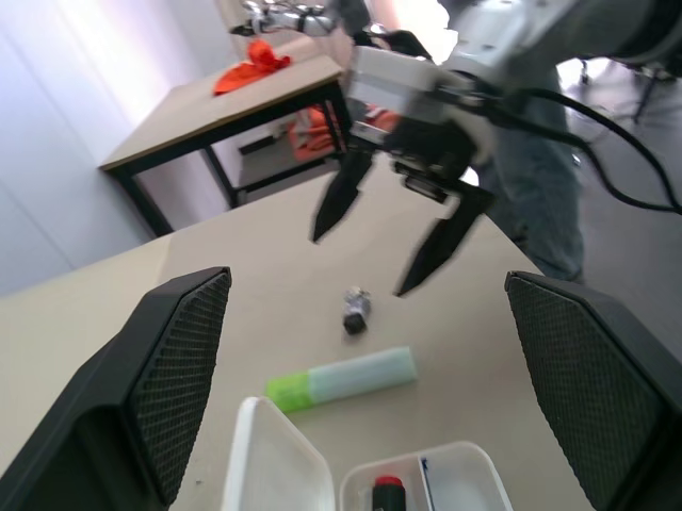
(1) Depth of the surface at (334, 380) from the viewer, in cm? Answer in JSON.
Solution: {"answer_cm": 32.0}
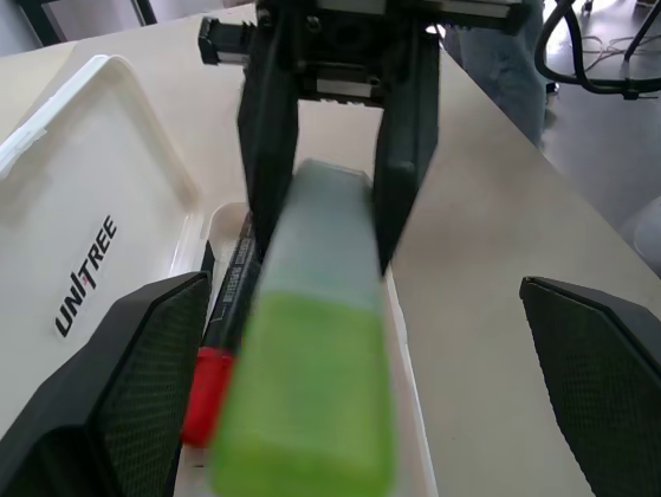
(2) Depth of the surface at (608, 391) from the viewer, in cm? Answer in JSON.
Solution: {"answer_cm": 6.9}
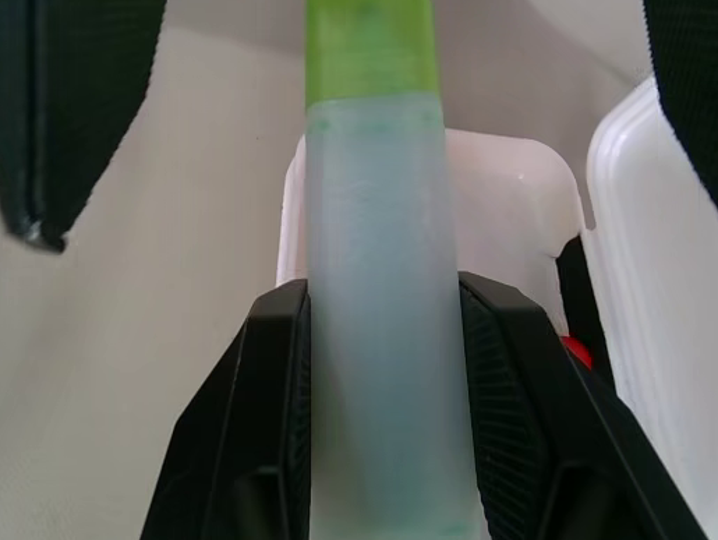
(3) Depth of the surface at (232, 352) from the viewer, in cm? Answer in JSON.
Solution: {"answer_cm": 6.8}
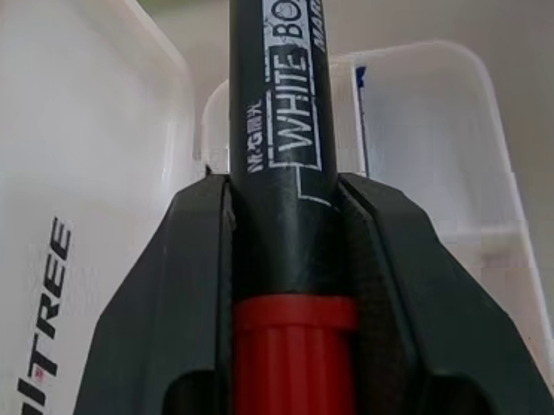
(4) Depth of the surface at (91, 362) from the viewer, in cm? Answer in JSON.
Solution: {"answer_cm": 6.2}
